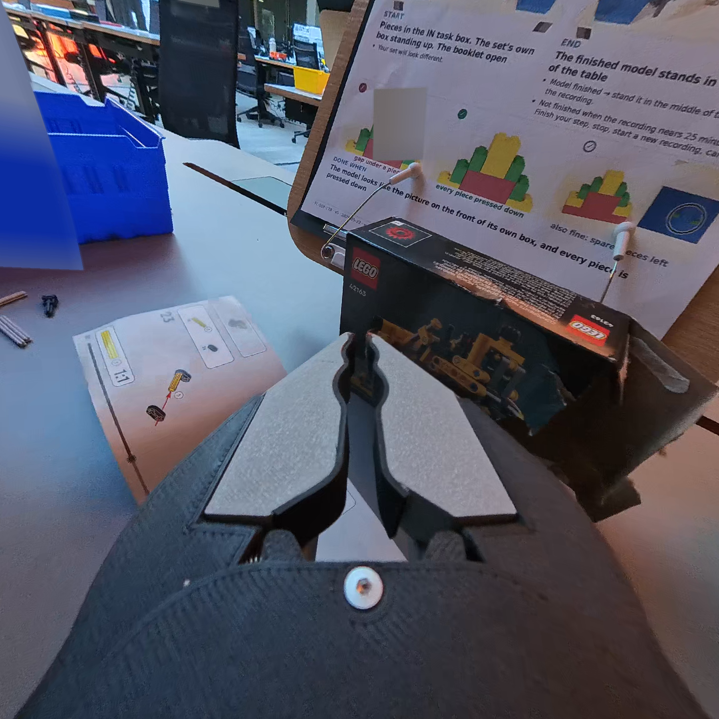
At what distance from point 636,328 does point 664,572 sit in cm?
15.6

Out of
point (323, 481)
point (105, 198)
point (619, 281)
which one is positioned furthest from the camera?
point (105, 198)

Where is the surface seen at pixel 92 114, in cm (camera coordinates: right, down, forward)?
(-35.4, -32.5, 43.8)

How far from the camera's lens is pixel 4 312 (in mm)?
264

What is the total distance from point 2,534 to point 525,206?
1.143 ft

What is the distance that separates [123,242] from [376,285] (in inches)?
13.68

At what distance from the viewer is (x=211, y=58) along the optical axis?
120.5 centimetres

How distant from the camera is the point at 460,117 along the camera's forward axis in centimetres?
23.4

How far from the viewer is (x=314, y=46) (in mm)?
3613

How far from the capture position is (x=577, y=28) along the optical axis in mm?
200

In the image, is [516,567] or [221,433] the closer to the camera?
[516,567]

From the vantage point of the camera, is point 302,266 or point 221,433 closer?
point 221,433

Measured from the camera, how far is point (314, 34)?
4.713 meters

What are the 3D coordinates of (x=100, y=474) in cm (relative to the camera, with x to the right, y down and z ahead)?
(-14.7, 6.5, 18.2)

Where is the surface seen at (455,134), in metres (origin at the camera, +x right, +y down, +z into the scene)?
(0.069, -0.162, 0.236)

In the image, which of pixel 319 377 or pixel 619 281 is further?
pixel 619 281

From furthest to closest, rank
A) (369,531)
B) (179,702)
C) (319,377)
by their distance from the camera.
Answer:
(369,531)
(319,377)
(179,702)

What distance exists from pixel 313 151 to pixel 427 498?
312 mm

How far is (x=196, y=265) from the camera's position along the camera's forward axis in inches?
14.25

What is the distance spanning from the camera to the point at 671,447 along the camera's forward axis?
26.4cm

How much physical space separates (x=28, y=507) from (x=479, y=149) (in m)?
0.345

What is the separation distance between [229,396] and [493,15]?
0.996ft

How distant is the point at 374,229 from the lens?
18.7cm
